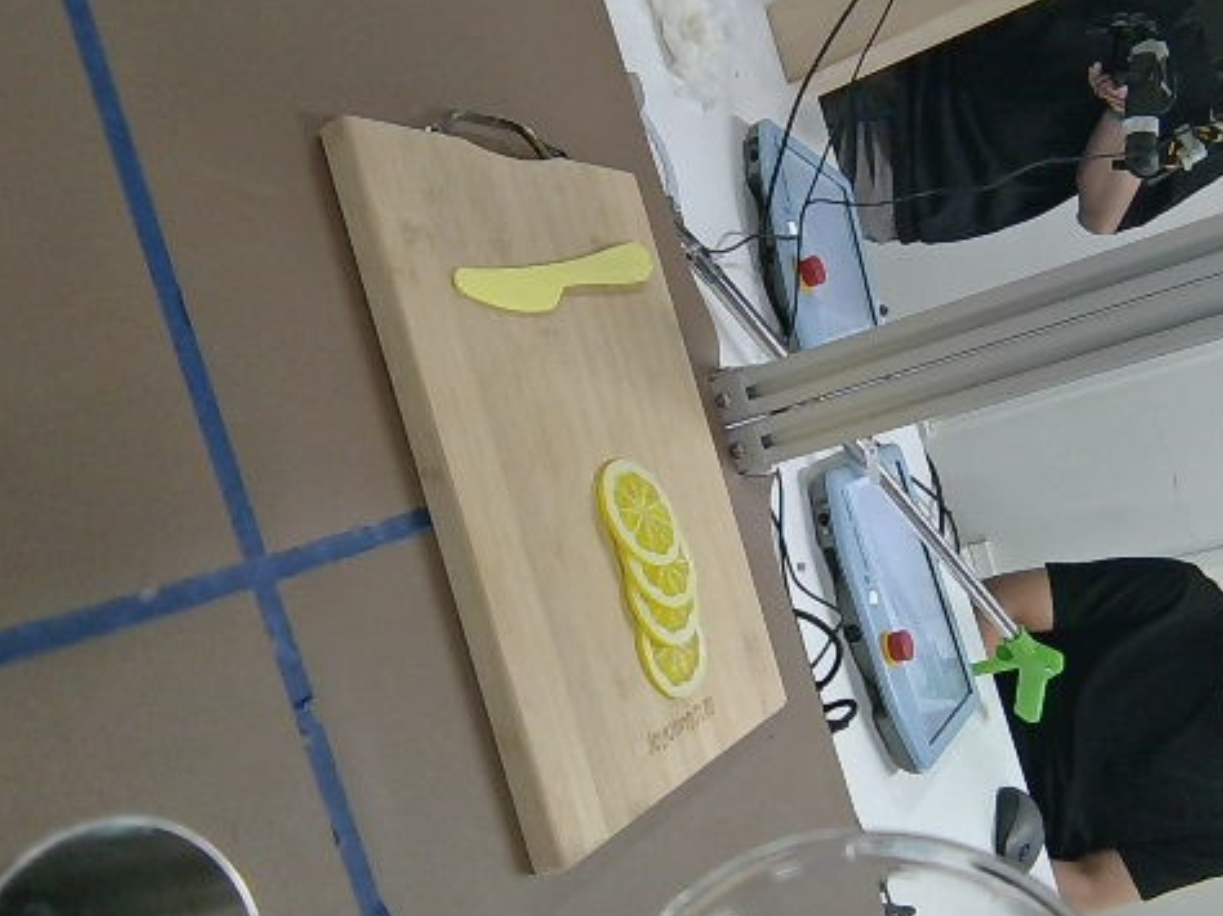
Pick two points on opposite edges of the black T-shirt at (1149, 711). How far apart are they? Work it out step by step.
True size ≈ 46.2 cm
Edge pixels: (1102, 560), (1202, 877)
Size in the image = √((1202 − 1102)² + (877 − 560)²) = 332 px
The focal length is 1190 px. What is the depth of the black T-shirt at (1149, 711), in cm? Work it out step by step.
Depth = focal length × true size / size in the image = 1190 × 46.2 / 332 = 165.6 cm
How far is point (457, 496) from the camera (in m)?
0.50
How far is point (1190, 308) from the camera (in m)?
0.63
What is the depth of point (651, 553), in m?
0.60
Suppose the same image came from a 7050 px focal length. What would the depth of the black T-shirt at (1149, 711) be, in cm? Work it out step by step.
Depth = focal length × true size / size in the image = 7050 × 46.2 / 332 = 981.1 cm
